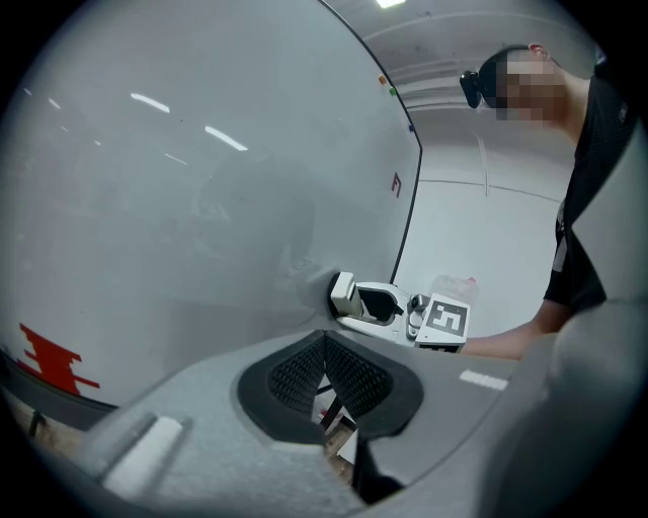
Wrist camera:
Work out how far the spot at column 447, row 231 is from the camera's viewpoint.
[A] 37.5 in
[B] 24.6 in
[A]
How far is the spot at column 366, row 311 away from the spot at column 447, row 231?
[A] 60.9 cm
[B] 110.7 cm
[B]
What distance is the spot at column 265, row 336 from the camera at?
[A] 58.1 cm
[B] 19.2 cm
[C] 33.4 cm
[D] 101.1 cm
[B]
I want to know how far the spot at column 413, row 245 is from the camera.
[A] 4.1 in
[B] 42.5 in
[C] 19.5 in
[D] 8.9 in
[B]
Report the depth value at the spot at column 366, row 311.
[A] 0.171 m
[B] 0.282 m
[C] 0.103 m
[B]
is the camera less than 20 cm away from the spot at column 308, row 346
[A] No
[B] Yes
[B]
